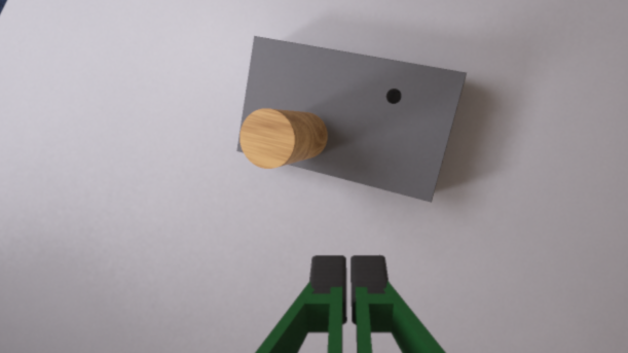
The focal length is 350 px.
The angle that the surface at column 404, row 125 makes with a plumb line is 90°.
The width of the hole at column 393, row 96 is 0.4 inches.
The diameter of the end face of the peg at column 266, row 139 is 1.3 inches.
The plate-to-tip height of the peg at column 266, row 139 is 2.5 inches.
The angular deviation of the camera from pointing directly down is 21°.
